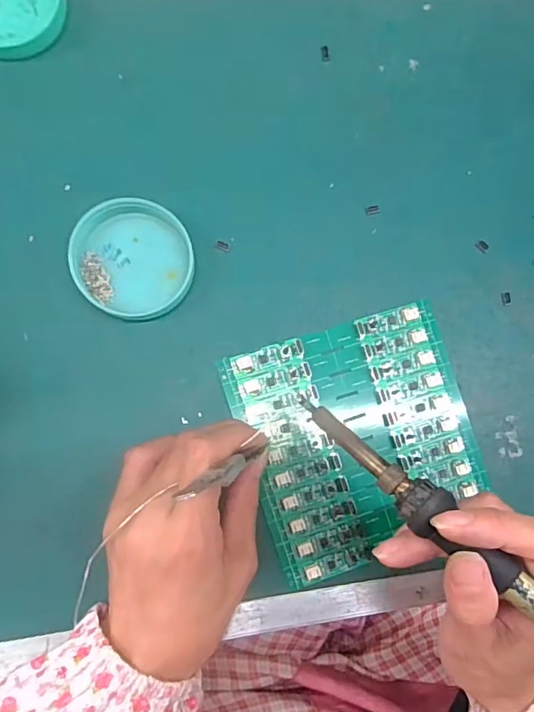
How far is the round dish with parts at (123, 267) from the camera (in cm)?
29.5
